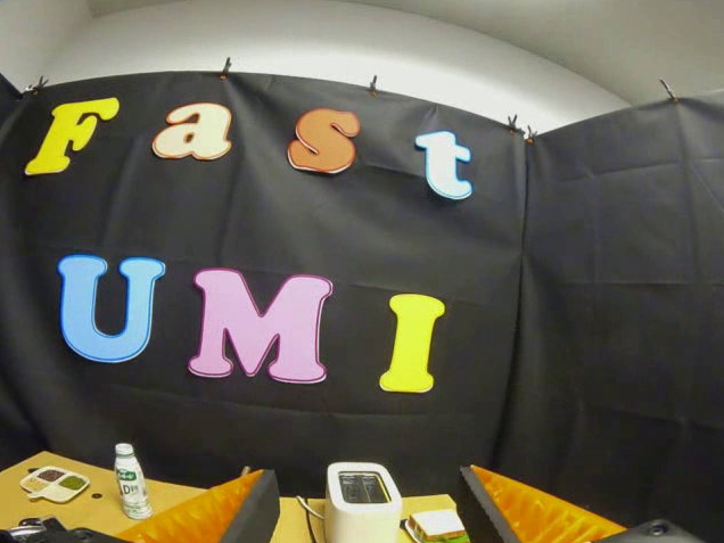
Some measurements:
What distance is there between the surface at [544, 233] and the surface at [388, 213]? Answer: Looks like 51.5 cm.
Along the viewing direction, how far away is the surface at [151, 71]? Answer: Around 100.0 cm.
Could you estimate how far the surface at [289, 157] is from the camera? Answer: The surface at [289, 157] sits about 104.3 cm away.
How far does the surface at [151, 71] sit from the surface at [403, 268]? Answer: Roughly 123.4 cm.
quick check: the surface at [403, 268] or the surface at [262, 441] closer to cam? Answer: Looks like the surface at [262, 441].
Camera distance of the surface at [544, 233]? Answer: Depth: 108.6 cm.
